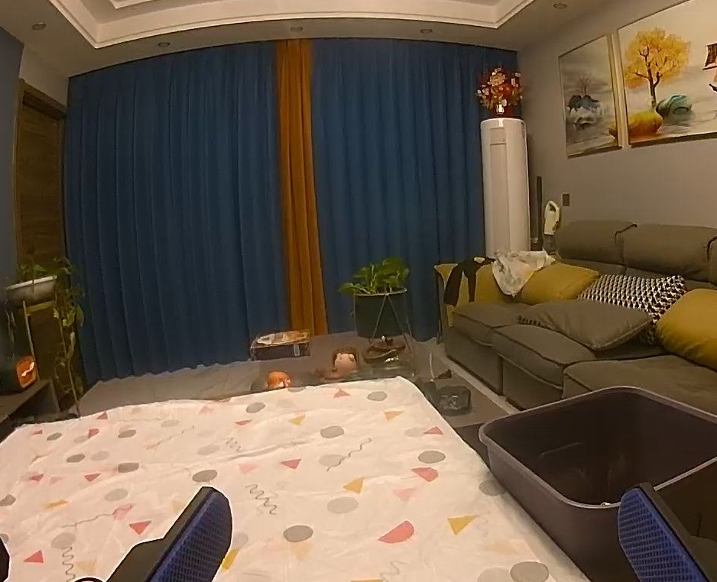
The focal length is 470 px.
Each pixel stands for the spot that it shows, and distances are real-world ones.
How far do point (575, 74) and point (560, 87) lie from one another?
0.21 meters

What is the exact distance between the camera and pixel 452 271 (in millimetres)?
2959

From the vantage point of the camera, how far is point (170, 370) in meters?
3.27

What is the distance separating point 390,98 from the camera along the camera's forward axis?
3406 mm

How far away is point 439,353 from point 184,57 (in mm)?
2940

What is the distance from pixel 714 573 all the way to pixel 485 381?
2447 mm

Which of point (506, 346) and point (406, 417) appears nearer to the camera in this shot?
point (406, 417)

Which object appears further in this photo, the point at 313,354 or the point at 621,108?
the point at 621,108

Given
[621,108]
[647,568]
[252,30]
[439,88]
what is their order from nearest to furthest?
[647,568] → [621,108] → [252,30] → [439,88]

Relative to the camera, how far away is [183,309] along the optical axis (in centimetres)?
326.8

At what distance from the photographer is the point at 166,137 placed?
3.16 metres

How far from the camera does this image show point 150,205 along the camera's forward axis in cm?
317.5

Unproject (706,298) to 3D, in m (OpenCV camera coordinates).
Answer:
(1.368, -0.020, 1.509)

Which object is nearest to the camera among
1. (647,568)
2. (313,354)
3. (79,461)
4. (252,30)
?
(647,568)

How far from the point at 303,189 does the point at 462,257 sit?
1.32m

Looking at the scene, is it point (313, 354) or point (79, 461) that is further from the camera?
point (313, 354)

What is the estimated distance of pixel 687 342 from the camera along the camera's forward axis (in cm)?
147.3

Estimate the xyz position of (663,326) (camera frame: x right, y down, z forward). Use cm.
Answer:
(122.7, 10.9, 162.3)

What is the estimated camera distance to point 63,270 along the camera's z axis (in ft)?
7.28

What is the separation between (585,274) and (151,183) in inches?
115.55

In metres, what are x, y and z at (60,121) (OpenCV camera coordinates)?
(-2.329, -1.385, 2.971)

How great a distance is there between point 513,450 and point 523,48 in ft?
12.63

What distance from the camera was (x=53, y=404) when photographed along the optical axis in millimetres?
1967
